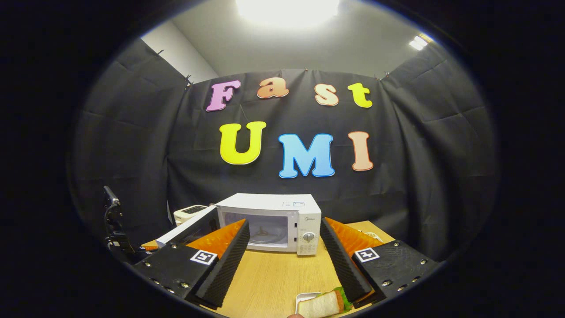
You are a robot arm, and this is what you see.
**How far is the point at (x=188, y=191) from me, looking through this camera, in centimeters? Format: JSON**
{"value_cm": 80.8}

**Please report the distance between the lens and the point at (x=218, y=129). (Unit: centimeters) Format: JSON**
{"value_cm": 89.1}

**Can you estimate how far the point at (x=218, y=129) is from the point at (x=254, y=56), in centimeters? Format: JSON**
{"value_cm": 192.1}

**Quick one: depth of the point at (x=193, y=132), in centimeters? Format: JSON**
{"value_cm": 88.2}

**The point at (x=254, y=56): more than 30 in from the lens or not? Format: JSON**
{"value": true}

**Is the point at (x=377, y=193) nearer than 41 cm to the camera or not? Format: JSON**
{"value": false}

